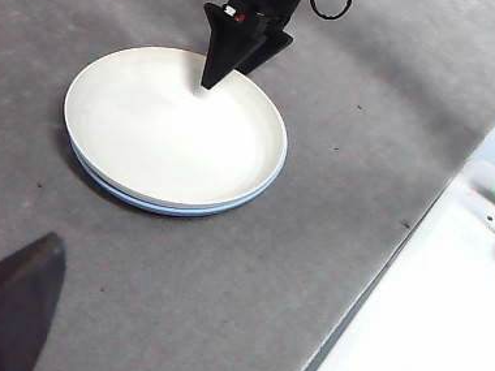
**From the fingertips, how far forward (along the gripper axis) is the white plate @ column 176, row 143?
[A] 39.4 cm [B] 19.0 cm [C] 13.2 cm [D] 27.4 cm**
A

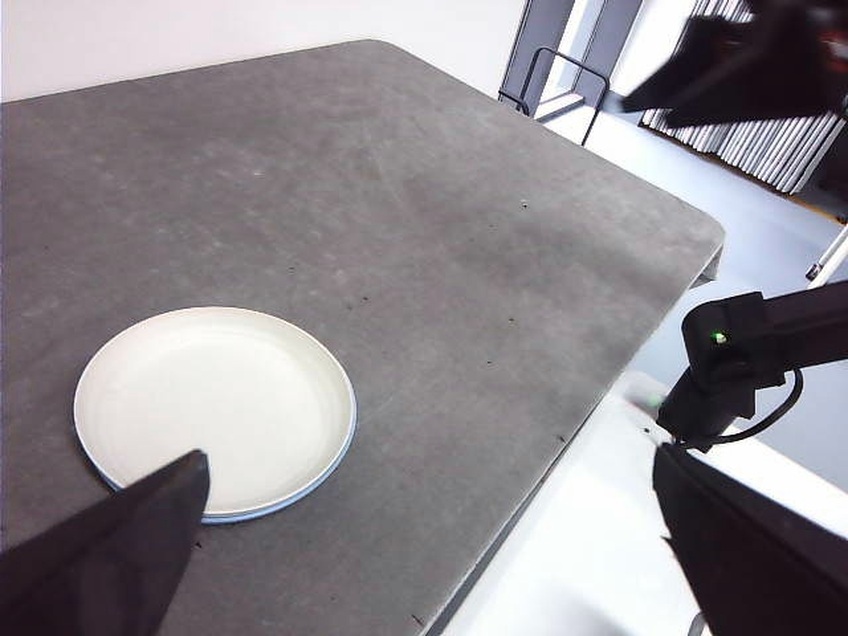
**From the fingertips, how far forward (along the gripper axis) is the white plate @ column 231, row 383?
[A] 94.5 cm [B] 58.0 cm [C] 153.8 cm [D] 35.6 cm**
D

